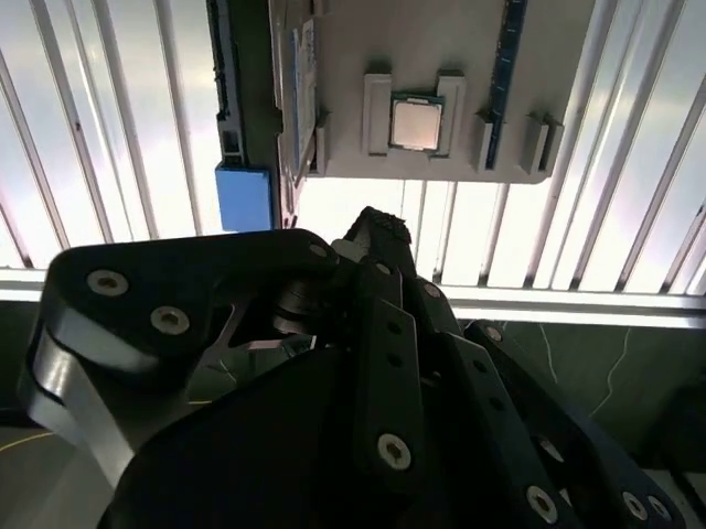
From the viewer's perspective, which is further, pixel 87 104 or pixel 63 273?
pixel 87 104

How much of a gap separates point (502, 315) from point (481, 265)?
58mm

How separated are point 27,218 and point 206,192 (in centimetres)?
15.9

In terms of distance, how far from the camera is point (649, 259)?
364 millimetres

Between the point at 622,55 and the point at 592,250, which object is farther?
the point at 592,250

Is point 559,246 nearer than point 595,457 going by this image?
No

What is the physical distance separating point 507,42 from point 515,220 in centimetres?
13.8

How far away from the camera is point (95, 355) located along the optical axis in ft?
0.224

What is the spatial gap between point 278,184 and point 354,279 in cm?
7.1

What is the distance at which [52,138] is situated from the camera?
32.4cm

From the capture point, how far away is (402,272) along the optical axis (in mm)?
130

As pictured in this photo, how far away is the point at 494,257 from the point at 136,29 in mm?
311

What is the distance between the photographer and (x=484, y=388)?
0.087 metres

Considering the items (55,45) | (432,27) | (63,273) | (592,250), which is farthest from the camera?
(592,250)

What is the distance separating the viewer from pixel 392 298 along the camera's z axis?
11.0cm

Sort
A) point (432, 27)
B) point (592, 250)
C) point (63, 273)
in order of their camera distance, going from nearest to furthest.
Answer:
1. point (63, 273)
2. point (432, 27)
3. point (592, 250)

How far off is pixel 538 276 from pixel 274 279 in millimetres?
326

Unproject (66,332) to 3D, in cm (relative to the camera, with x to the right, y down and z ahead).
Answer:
(-4.5, 1.1, 6.8)

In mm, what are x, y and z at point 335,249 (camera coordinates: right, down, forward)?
(-4, -4, 127)

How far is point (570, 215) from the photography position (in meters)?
0.345

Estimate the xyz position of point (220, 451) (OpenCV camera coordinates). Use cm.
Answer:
(-1.8, 2.6, 6.0)

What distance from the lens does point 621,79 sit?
0.953 feet

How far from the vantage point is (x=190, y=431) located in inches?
2.40
